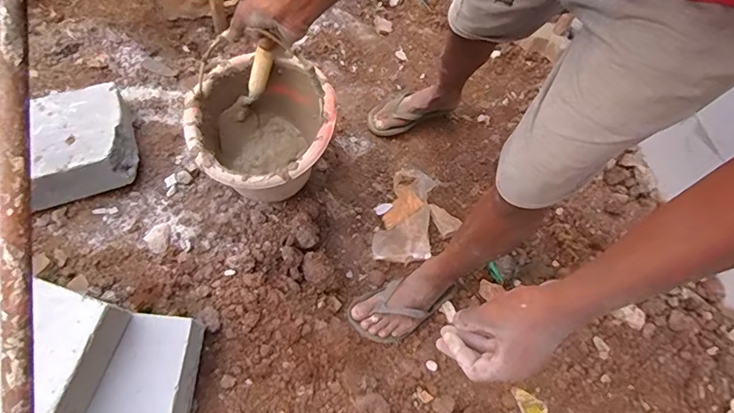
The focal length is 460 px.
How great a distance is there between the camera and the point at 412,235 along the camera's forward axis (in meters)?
1.129

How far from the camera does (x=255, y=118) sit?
95.4 cm

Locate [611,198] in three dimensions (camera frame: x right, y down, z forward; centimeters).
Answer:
(67.2, -2.7, 133.7)

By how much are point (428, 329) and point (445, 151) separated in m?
0.523

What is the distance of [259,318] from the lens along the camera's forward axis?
821 millimetres

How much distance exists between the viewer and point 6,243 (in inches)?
12.26

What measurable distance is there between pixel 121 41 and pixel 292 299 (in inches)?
30.46

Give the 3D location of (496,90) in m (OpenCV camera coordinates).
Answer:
(0.422, -0.383, 1.529)

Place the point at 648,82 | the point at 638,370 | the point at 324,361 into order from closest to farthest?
1. the point at 648,82
2. the point at 324,361
3. the point at 638,370

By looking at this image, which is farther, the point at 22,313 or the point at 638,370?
the point at 638,370

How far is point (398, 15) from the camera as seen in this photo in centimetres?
164.9

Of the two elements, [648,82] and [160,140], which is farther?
[160,140]

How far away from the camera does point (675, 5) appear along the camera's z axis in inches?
18.52

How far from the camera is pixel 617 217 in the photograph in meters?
1.304

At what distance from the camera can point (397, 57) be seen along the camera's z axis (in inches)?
59.20

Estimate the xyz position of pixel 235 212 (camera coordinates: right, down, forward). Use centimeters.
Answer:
(-27.2, 1.1, 92.8)

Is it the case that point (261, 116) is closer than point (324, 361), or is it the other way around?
point (324, 361)

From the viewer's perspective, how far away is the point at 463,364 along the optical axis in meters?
0.513

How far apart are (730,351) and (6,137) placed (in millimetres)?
1351

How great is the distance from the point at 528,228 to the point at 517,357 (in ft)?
1.028

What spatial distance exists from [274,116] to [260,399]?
21.71 inches

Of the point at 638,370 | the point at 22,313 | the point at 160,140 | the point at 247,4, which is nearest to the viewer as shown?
the point at 22,313

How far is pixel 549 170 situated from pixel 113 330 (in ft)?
2.103
